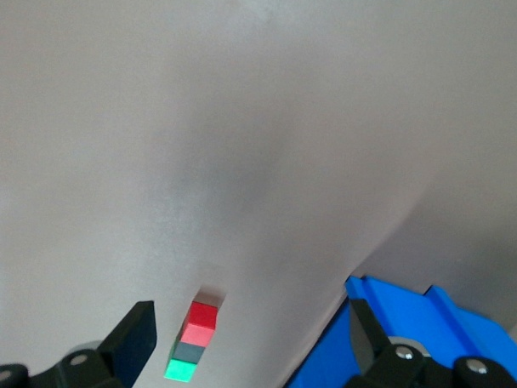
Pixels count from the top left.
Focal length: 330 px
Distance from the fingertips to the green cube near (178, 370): 14 inches.
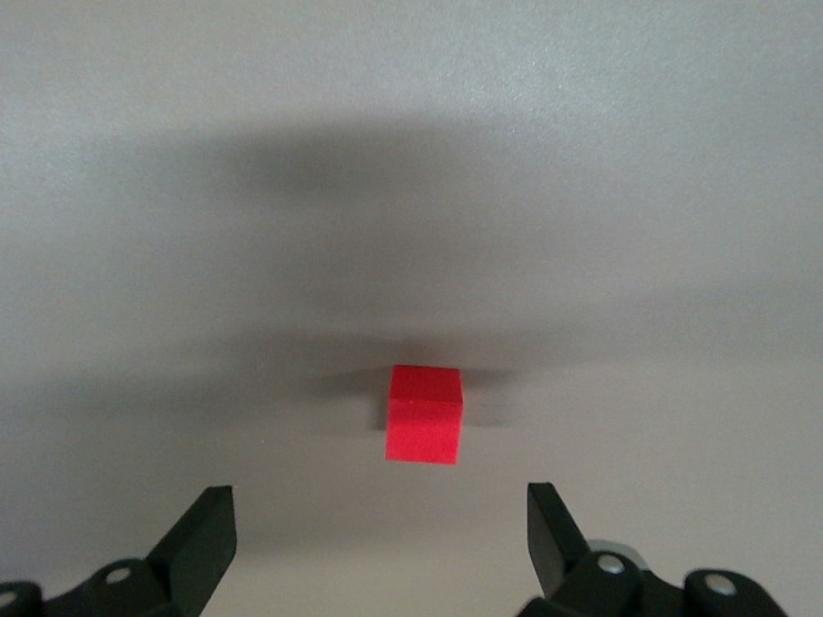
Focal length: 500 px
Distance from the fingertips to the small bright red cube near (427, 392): 3 inches.
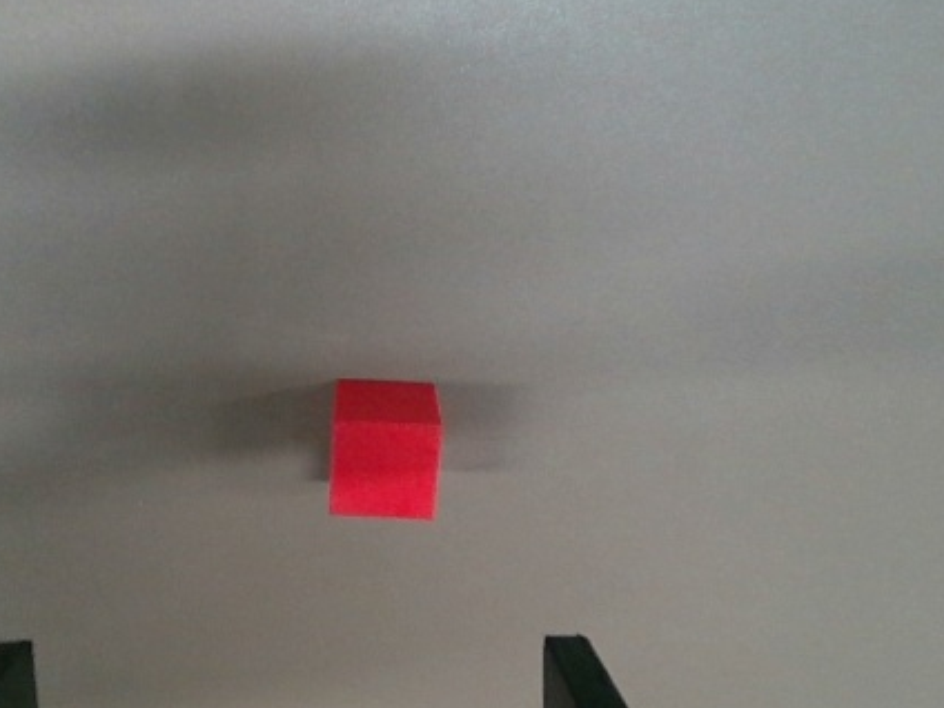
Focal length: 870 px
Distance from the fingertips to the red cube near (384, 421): 5 inches.
